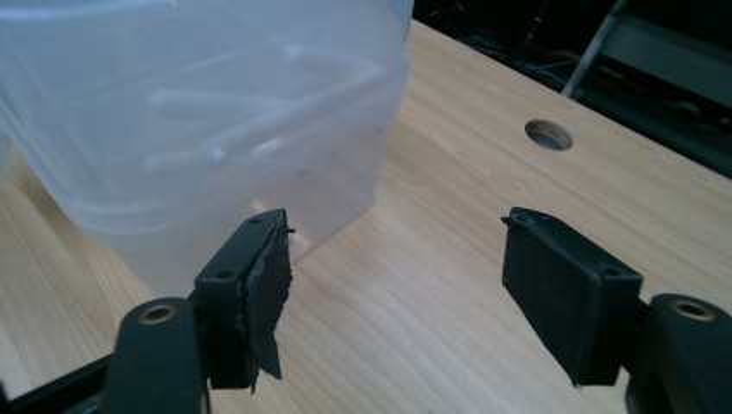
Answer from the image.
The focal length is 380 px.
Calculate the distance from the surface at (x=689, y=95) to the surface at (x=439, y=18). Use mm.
It's about 1107mm.
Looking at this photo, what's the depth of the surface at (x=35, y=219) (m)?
Approximately 0.257m.
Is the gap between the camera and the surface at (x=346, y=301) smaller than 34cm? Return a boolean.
true
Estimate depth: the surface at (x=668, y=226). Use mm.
I'd estimate 316mm.
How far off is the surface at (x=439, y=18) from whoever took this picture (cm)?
I'd estimate 166.6cm.
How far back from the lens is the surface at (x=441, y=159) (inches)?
About 13.4in.
